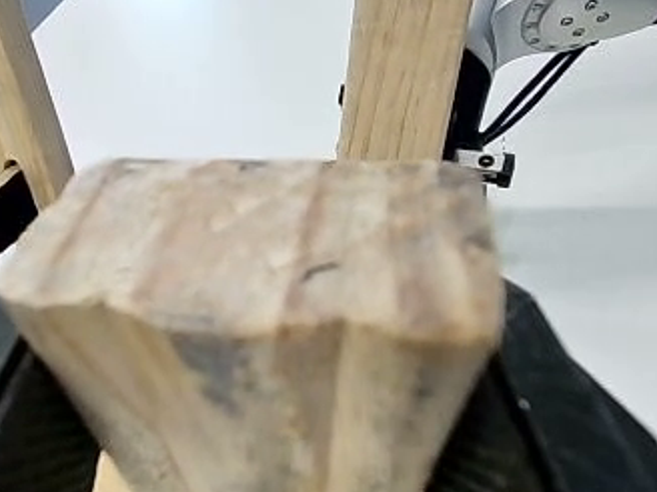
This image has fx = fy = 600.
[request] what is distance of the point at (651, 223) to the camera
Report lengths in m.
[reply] approx. 0.381 m
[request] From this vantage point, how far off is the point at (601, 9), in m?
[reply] approx. 0.308 m
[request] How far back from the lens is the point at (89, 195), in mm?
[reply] approx. 65 mm
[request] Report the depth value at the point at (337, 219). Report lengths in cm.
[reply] approx. 6.2 cm
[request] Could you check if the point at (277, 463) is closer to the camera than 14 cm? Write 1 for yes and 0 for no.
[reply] 1
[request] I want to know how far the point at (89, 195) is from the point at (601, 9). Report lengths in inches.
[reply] approx. 12.2 in
